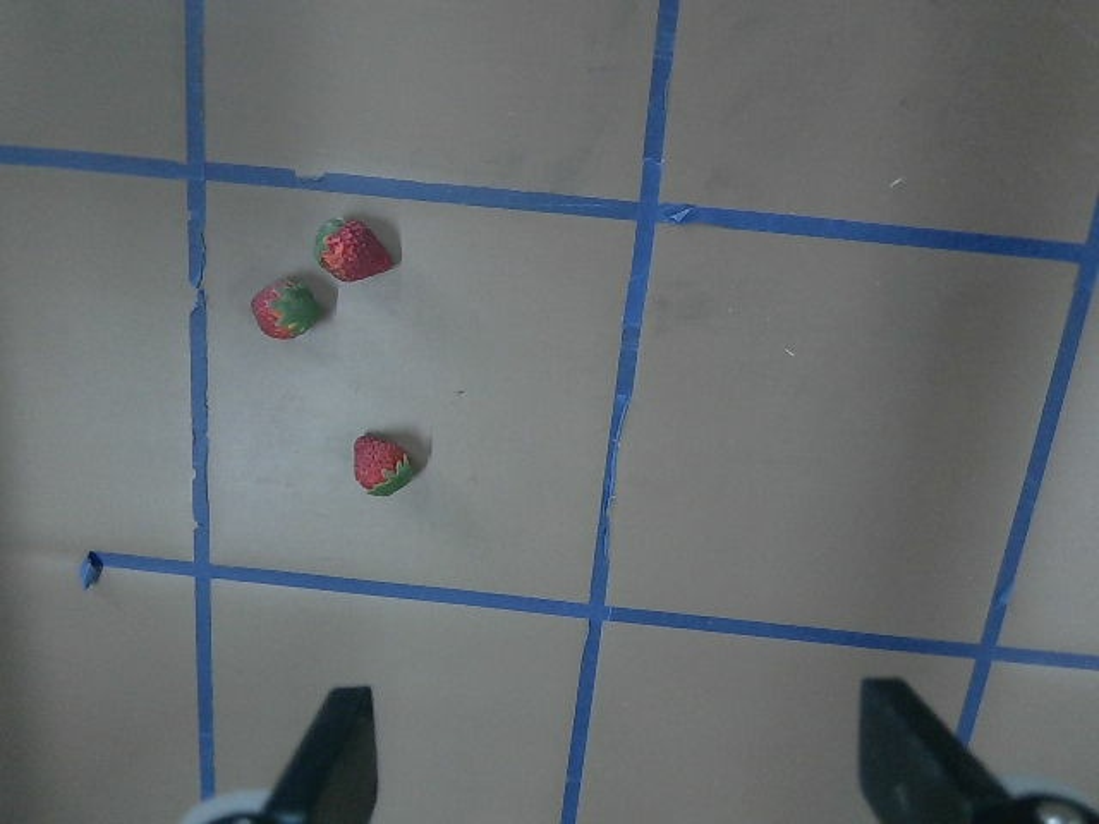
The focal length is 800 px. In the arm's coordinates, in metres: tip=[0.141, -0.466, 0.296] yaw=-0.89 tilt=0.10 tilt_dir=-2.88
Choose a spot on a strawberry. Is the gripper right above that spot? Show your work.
Strawberry: pixel (349, 249)
Spot straight below the gripper: (599, 414)
Gap right in the image ~ -0.127 m
Gap up in the image ~ 0.095 m
Image right, in the arm's axes = (cos(yaw), sin(yaw)) = (cos(-0.89), sin(-0.89)) = (0.629, -0.777)
Image up, in the arm's axes = (-sin(yaw), cos(yaw)) = (0.777, 0.629)
Move = gap right * image right + gap up * image up = -0.127 * (0.629, -0.777) + 0.095 * (0.777, 0.629) = (-0.006, 0.158) m
Goal = tip + move = (0.141, -0.466) + (-0.006, 0.158) = (0.135, -0.308) m
Length of the move = sqrt((-0.006)**2 + 0.158**2) = 0.158 m
Lined up (within 0.02 m)? 0.158 >= 0.02, so no
